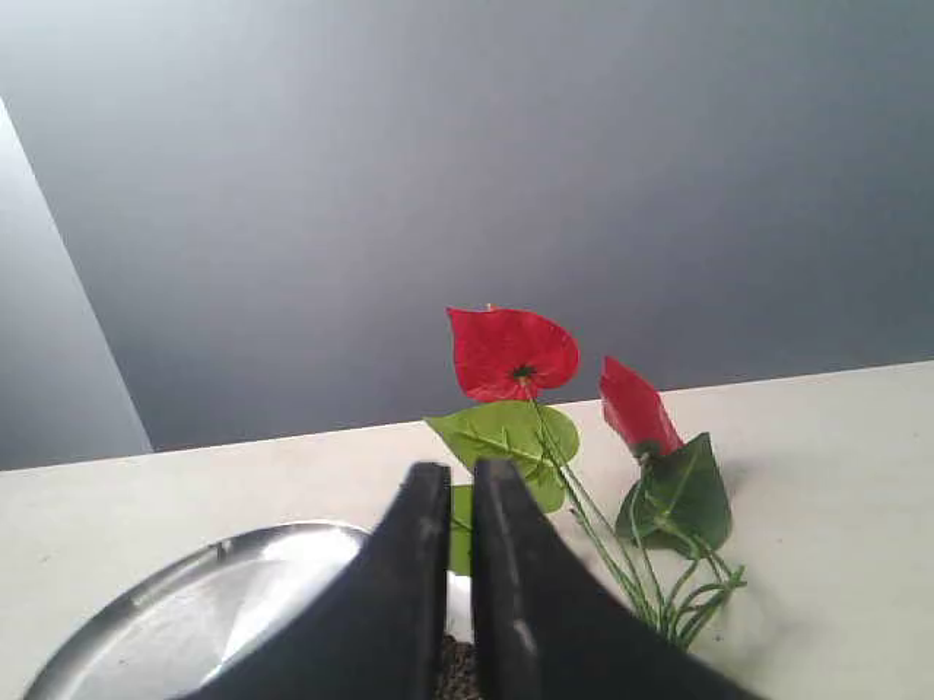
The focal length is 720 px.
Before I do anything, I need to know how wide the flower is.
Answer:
about 3.7 inches
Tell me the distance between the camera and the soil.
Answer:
about 13.0 inches
